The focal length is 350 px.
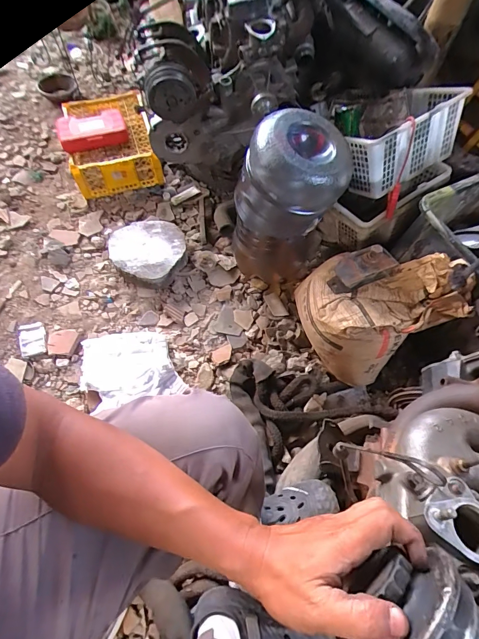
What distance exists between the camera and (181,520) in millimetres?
284

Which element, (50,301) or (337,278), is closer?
(337,278)

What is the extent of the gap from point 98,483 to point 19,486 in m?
0.082

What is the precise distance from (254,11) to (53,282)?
96.7cm

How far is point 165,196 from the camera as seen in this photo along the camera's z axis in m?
1.330

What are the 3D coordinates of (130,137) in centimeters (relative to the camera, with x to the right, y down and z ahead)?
(-41.3, -68.8, 131.7)

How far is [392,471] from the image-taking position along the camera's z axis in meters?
0.383

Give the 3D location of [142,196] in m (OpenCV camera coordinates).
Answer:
(-0.374, -0.474, 1.342)

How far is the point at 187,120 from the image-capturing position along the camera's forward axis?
1036 millimetres

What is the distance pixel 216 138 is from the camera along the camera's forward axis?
3.630ft

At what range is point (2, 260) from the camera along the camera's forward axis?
1156 millimetres

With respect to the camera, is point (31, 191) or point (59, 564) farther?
point (31, 191)

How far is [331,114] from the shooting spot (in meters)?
1.238

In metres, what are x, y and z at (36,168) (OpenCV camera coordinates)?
(-0.838, -0.624, 1.432)

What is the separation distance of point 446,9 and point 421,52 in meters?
0.135

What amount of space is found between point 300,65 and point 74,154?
0.877 meters

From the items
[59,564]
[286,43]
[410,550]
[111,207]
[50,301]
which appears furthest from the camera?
[111,207]

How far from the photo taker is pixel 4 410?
280mm

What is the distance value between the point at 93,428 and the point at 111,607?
0.187 metres

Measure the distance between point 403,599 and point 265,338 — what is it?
2.763 feet

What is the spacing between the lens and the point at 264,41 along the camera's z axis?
902mm

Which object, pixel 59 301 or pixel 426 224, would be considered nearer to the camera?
pixel 426 224

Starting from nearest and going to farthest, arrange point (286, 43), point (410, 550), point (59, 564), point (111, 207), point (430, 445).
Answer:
point (410, 550) < point (59, 564) < point (430, 445) < point (286, 43) < point (111, 207)
